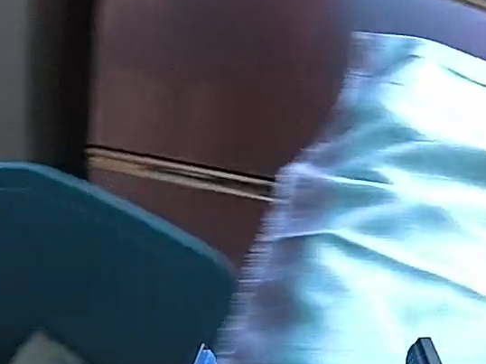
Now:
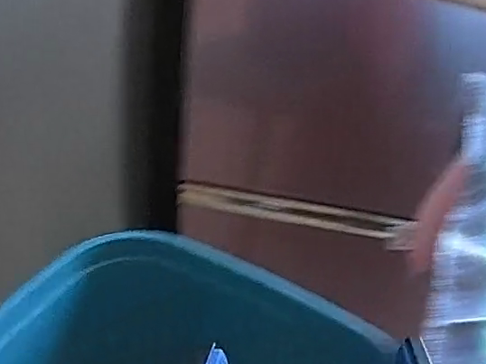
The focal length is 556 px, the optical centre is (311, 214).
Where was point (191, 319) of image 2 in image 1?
[59, 248]
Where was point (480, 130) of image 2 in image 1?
[359, 80]
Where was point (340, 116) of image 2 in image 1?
[244, 82]
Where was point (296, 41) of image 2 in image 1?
[203, 7]
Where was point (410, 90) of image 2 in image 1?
[314, 57]
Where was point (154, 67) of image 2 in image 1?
[66, 32]
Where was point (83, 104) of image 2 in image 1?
out of view
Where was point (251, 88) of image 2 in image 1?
[159, 53]
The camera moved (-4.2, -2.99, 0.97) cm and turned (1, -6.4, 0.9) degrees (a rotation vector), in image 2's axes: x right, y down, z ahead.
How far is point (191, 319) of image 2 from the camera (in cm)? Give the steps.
In image 1: (59, 248)
Lens distortion: too large to triangulate
Depth by eye ≈ 28.9 cm
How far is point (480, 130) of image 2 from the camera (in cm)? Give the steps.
In image 1: (359, 80)
Lens distortion: too large to triangulate
Depth by eye ≈ 37.5 cm
